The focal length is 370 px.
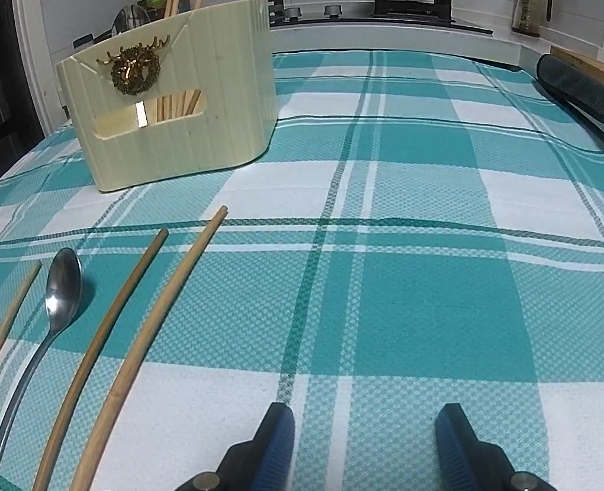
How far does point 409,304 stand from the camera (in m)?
0.152

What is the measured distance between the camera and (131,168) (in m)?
0.272

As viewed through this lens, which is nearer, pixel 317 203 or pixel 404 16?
pixel 317 203

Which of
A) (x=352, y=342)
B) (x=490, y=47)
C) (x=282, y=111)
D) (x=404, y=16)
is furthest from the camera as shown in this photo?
(x=404, y=16)

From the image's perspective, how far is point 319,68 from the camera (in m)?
0.523

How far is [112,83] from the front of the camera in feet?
0.738

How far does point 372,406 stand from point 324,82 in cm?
43.0

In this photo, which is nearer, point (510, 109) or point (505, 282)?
point (505, 282)

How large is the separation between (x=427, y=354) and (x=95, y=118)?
28.2cm

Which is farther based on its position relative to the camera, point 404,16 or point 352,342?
point 404,16

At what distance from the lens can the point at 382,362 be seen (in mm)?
132

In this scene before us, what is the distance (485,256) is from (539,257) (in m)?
0.033

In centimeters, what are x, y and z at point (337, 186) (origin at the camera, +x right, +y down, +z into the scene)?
(2.2, -3.9, 23.5)

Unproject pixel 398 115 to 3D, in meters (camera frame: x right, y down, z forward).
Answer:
(0.089, -0.130, 0.333)

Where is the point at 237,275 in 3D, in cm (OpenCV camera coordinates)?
(-3.2, 1.4, 18.2)

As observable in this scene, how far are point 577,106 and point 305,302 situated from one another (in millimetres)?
427

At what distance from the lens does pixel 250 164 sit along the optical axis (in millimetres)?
277

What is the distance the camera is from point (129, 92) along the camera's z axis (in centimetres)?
22.9

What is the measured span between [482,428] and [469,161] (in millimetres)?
206

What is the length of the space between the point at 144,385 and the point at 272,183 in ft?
0.512

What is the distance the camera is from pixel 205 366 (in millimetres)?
141

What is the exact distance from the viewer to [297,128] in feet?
1.059

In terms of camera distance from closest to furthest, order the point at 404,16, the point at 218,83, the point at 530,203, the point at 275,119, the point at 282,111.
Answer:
the point at 530,203 → the point at 218,83 → the point at 275,119 → the point at 282,111 → the point at 404,16
